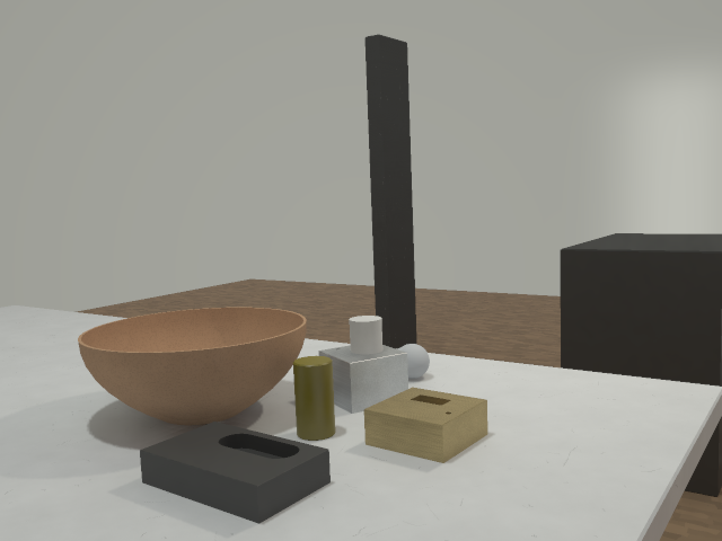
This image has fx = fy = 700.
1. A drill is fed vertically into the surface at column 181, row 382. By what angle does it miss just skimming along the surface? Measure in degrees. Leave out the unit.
26
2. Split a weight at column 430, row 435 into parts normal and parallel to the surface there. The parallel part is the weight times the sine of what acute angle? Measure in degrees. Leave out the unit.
90
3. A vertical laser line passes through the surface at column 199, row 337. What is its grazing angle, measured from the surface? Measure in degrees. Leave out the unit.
27
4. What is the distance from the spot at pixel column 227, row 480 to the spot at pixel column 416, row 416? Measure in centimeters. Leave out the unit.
18.5
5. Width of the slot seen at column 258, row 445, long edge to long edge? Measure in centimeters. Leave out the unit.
3.2
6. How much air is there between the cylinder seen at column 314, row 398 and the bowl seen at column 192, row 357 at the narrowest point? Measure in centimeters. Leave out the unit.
2.1
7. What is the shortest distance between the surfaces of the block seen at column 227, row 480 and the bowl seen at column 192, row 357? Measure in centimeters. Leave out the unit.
3.1
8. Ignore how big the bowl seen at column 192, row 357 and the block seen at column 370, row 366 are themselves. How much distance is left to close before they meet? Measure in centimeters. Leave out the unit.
2.4
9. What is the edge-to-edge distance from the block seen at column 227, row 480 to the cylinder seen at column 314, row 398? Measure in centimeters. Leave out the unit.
6.3
